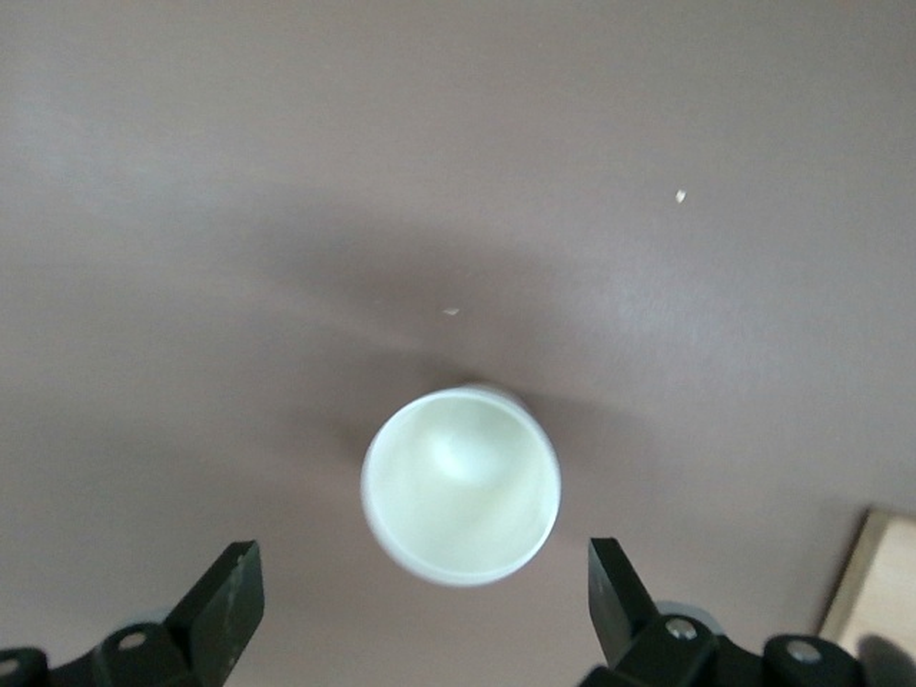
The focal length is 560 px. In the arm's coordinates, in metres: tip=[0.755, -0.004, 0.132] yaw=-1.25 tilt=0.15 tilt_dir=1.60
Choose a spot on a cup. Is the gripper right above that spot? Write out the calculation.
Cup: pixel (460, 485)
Spot straight below the gripper: (473, 439)
Gap right in the image ≈ -0.007 m
Gap up in the image ≈ -0.023 m
Image right, in the arm's axes = (cos(yaw), sin(yaw)) = (cos(-1.25), sin(-1.25)) = (0.315, -0.949)
Image up, in the arm's axes = (-sin(yaw), cos(yaw)) = (0.949, 0.315)
Move = gap right × image right + gap up × image up = -0.007 × (0.315, -0.949) + (-0.023) × (0.949, 0.315) = (-0.024, -0.001) m
Goal = tip + move = (0.755, -0.004) + (-0.024, -0.001) = (0.731, -0.005) m
Distance to move = √((-0.024)² + (-0.001)²) = 0.024 m
Lined up (within 0.02 m)? 0.024 ≥ 0.02, so no
